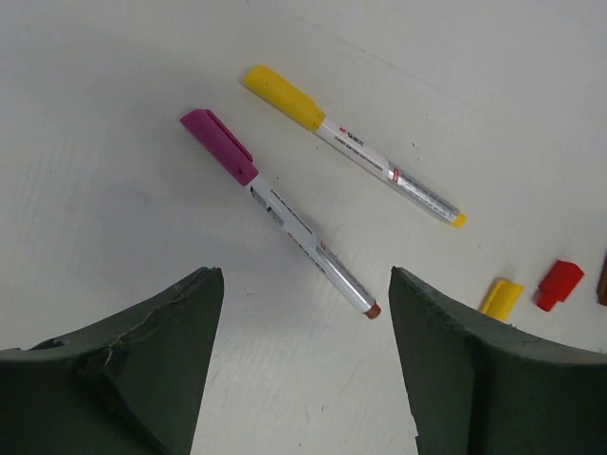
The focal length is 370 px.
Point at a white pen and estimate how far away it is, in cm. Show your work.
Position in the image: (201, 122)
Endpoints: (191, 111), (380, 313)
Size in the image = √((380 − 191)² + (313 − 111)²) = 277 px
Real size ≈ 14.1 cm
Distance = focal length × real size / size in the image = 370 × 14.1 / 277 = 18.8 cm
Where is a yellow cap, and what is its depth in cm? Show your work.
Position in the image: (262, 81)
Endpoints: (249, 71), (321, 122)
Size in the image = √((321 − 249)² + (122 − 71)²) = 88 px
Real size ≈ 4.2 cm
Distance = focal length × real size / size in the image = 370 × 4.2 / 88 = 17.7 cm
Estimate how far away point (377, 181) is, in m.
0.20
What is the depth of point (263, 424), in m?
0.20
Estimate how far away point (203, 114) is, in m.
0.17
